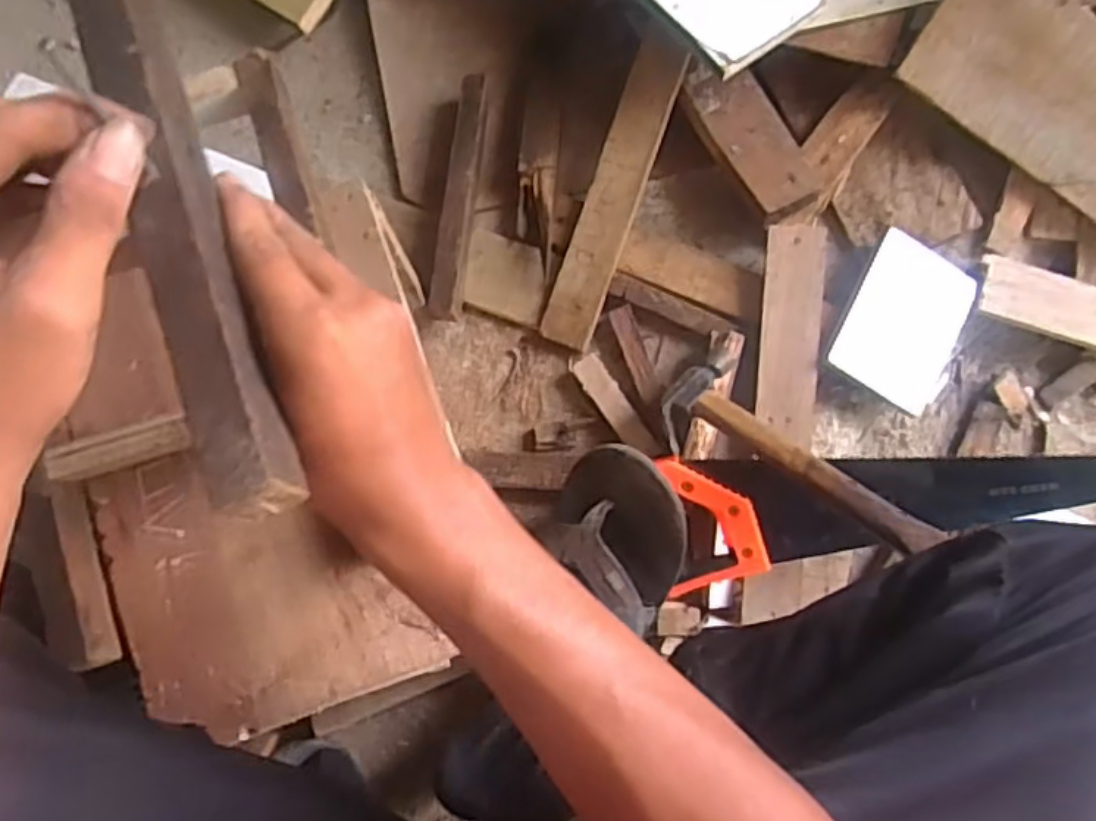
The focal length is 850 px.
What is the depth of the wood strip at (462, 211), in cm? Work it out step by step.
Edges: (478, 73), (440, 320)
True size ≈ 22.6 cm
Size in the image = sqrt((478 - 440)^2 + (320 - 73)^2) = 250 px
Distance = focal length * true size / size in the image = 850 * 22.6 / 250 = 76.8 cm
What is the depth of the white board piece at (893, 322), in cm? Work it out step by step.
Edges: (942, 255), (872, 392)
True size ≈ 13.6 cm
Size in the image = sqrt((942 - 872)^2 + (392 - 255)^2) = 154 px
Distance = focal length * true size / size in the image = 850 * 13.6 / 154 = 75.1 cm
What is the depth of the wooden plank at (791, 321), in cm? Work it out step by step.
Edges: (798, 222), (782, 435)
True size ≈ 18.6 cm
Size in the image = sqrt((798 - 782)^2 + (435 - 222)^2) = 214 px
Distance = focal length * true size / size in the image = 850 * 18.6 / 214 = 73.9 cm
